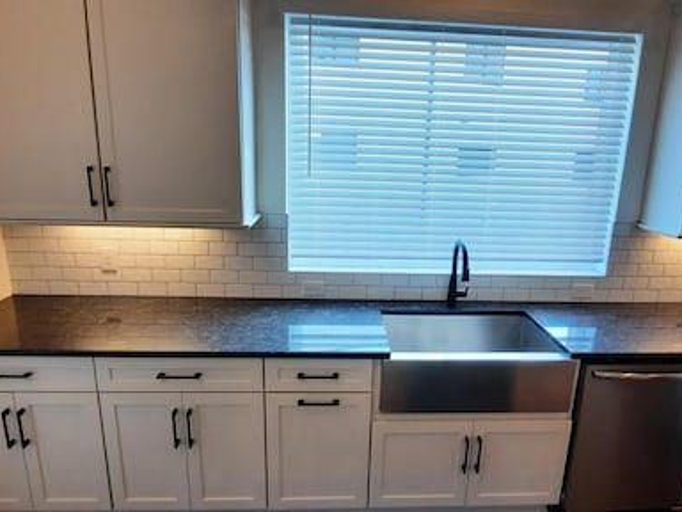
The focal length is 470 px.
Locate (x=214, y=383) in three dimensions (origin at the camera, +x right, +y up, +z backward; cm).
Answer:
(-49, -50, -186)

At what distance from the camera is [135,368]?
1848 mm

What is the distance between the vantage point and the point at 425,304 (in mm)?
2401

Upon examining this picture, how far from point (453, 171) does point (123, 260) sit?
1695 millimetres

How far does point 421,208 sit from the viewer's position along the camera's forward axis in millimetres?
2361

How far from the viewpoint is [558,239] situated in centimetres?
241

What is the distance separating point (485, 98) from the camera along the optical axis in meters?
2.23

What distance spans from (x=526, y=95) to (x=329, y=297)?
140 centimetres

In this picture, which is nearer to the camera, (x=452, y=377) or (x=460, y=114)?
(x=452, y=377)

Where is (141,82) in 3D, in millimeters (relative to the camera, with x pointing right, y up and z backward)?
(-774, 676, -1870)

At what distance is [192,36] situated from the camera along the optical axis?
1.84m

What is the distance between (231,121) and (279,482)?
1508mm

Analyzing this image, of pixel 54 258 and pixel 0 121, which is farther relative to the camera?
pixel 54 258

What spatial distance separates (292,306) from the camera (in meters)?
2.35

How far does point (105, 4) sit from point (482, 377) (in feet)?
6.64

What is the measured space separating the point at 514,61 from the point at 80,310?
235 centimetres

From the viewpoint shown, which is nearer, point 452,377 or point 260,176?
point 452,377

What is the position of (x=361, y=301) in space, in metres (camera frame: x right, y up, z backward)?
(0.11, -0.23, -2.43)

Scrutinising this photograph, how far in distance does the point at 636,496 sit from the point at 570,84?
6.30ft

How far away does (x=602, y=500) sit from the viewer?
202 centimetres

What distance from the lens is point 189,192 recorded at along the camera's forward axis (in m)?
1.98
